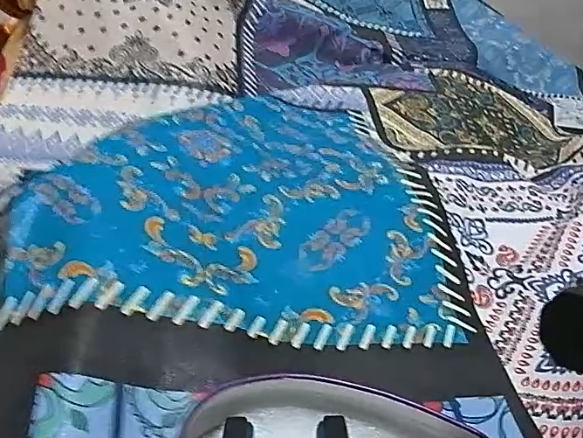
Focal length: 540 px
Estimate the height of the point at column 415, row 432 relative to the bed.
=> about 32 mm
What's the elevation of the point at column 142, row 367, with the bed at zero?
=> about 0 mm
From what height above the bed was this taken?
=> about 166 mm
